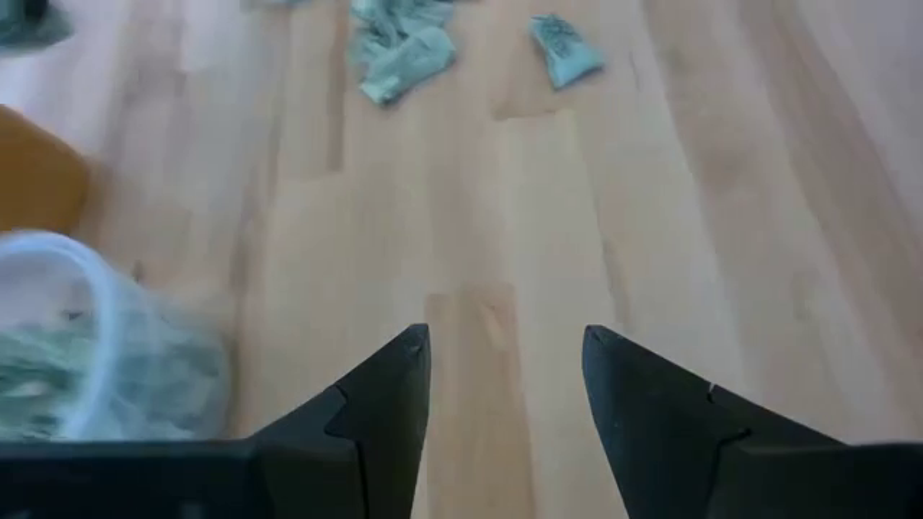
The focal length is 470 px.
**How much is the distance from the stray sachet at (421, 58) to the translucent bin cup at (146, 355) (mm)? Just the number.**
207

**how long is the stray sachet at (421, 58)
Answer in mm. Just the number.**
60

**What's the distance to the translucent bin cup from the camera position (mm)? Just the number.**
168

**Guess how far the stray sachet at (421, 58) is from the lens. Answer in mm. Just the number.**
273

